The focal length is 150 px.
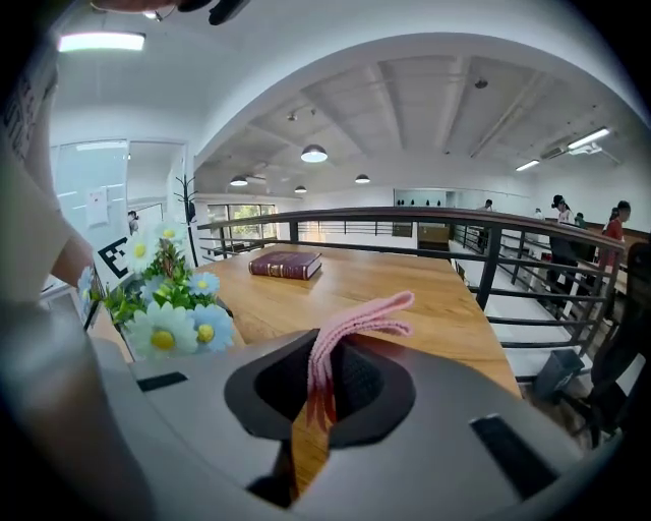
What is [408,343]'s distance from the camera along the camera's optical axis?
20.4 centimetres

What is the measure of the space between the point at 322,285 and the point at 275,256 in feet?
0.758

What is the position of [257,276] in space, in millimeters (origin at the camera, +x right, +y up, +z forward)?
(-225, -63, 485)

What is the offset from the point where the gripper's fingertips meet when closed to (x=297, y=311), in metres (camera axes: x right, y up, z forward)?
(-0.051, -0.058, 0.195)

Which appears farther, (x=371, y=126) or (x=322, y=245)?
(x=371, y=126)

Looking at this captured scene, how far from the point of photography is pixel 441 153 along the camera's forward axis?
361.4cm

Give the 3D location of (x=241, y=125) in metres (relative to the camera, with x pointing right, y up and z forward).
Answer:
(-0.916, 1.425, 1.250)

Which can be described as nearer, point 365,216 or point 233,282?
point 233,282

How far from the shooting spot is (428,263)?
0.559 meters

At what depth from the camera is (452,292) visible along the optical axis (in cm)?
33.0

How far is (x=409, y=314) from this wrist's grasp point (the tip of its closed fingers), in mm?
245

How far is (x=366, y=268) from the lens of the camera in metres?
0.532

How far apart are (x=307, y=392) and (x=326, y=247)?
2.714 feet

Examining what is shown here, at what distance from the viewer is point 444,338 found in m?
0.199

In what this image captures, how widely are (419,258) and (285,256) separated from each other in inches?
21.96

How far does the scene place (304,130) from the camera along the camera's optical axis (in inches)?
127.68

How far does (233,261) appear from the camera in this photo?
0.660 m

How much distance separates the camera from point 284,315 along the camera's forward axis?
28.8cm

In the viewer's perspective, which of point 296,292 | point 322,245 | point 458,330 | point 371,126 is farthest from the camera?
point 371,126

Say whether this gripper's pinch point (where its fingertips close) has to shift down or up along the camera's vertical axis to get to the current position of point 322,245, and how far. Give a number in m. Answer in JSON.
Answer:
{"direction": "up", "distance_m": 0.125}

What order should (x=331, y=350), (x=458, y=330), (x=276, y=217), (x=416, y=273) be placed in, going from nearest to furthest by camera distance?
(x=331, y=350)
(x=458, y=330)
(x=416, y=273)
(x=276, y=217)

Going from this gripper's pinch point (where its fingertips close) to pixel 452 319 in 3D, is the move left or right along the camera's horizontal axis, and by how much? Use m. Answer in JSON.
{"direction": "right", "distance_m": 0.251}

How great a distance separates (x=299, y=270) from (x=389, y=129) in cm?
472.1

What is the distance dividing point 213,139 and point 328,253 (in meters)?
2.105

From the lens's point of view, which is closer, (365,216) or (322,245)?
(365,216)

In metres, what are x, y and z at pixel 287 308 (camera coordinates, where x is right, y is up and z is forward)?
(-0.081, -0.109, 0.311)

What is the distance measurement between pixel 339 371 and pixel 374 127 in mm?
4828
